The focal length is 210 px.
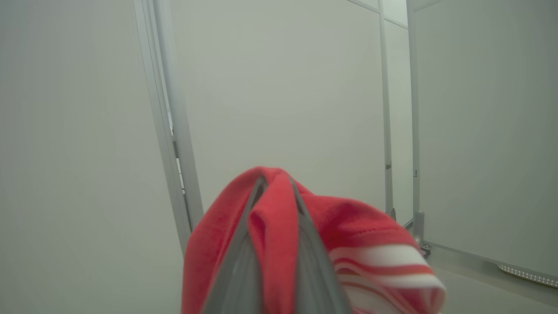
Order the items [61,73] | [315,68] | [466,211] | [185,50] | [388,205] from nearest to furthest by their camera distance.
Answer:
[61,73]
[185,50]
[315,68]
[466,211]
[388,205]

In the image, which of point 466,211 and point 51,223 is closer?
point 51,223

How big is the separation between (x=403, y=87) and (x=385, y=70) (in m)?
0.18

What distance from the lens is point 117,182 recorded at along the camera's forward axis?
1.501 feet

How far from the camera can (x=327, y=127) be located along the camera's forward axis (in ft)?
2.80

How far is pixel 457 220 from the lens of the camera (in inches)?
38.46

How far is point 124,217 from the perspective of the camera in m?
0.47

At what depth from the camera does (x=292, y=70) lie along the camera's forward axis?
729 mm

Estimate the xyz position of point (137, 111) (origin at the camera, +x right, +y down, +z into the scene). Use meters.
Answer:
(-0.323, -0.125, 0.475)

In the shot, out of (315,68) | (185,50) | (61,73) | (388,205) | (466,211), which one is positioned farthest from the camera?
(388,205)

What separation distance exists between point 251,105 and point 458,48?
2.913 feet

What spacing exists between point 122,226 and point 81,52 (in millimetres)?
372

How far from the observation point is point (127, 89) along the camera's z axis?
18.13 inches

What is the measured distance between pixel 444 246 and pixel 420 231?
0.402ft

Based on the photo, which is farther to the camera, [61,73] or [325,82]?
[325,82]

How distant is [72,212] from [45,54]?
307 millimetres

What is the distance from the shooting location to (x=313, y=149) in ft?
2.67

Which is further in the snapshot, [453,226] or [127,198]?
[453,226]

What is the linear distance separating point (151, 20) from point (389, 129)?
3.493ft

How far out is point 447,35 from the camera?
0.85m

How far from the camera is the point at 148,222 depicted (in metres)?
0.49

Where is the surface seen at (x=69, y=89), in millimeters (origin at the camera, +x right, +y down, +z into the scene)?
(-415, -153, 400)

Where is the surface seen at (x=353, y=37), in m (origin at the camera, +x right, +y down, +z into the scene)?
(0.323, -0.565, 0.917)
